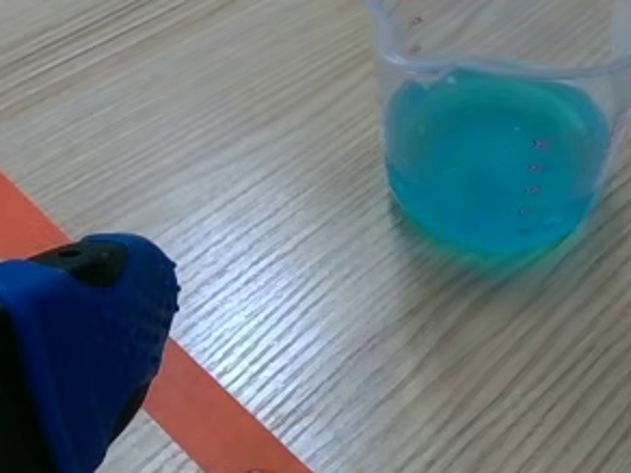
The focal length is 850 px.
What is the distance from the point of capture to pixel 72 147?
32.0 centimetres

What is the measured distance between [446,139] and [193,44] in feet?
0.500

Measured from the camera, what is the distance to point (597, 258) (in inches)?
10.83

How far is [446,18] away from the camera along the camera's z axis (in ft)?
0.949

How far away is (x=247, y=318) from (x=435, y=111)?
8.8 cm

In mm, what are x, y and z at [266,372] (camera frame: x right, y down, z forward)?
(-14, 40, 256)

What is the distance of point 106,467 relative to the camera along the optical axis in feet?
0.785

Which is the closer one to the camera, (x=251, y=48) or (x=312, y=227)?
(x=312, y=227)

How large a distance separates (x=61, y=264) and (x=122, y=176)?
218mm

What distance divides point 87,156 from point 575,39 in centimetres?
17.9

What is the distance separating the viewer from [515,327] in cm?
26.0

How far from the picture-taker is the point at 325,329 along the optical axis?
0.866 ft

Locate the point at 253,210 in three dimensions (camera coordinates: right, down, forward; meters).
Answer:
(-0.020, -0.009, 0.297)

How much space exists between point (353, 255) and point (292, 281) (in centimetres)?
2.2

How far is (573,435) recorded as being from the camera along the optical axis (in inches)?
9.26

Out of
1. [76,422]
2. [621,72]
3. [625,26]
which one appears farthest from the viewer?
[625,26]

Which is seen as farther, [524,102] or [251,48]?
[251,48]

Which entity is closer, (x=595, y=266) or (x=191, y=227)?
(x=595, y=266)

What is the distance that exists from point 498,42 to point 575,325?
0.357 feet

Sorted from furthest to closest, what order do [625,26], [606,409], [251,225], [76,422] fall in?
[251,225] → [625,26] → [606,409] → [76,422]

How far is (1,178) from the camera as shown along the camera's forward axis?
31.2cm

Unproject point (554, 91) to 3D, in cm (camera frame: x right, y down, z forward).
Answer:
(6.3, -3.8, 21.7)

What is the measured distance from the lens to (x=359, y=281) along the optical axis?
27.5cm
